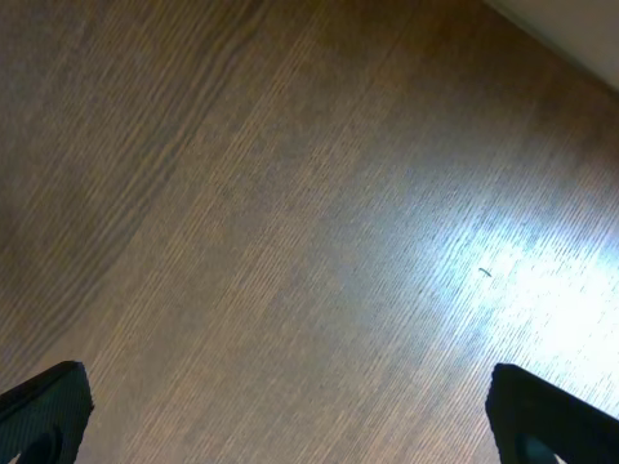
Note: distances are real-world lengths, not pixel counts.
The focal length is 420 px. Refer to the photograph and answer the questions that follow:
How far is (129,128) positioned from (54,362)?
0.531 ft

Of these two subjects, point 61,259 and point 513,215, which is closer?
point 61,259

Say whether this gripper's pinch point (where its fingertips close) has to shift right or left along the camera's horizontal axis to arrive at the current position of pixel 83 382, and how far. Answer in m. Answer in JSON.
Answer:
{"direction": "left", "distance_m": 0.044}

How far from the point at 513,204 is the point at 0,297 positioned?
0.353m

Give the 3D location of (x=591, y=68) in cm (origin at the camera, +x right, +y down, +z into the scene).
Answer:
(19.6, -11.4, 30.2)

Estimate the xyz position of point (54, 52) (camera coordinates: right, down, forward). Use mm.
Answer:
(-162, -115, 254)

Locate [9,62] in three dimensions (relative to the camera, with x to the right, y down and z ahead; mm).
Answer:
(-190, -107, 250)

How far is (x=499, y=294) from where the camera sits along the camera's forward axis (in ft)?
1.005

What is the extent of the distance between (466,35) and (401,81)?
0.184 ft

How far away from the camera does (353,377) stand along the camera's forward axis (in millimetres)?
294

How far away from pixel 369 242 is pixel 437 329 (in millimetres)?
79

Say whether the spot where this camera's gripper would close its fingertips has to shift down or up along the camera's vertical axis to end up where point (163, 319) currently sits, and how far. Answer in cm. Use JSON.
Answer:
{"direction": "down", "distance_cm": 2.3}

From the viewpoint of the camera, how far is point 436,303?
30.0 cm

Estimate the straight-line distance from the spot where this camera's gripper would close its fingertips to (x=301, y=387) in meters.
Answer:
0.207

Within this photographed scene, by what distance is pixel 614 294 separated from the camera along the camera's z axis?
12.58 inches

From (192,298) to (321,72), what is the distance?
17.3 cm

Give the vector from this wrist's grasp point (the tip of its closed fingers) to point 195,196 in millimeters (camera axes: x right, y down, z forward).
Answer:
(-69, -58, 177)

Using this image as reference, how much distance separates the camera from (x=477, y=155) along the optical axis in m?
0.298

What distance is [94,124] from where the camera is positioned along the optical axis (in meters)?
0.260

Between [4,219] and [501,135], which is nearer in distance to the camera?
[4,219]

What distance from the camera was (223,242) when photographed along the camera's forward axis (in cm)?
27.6

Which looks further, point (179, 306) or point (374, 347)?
point (374, 347)

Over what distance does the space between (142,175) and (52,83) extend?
81 mm

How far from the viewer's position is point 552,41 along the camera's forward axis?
0.981 ft

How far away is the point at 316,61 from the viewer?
278 millimetres
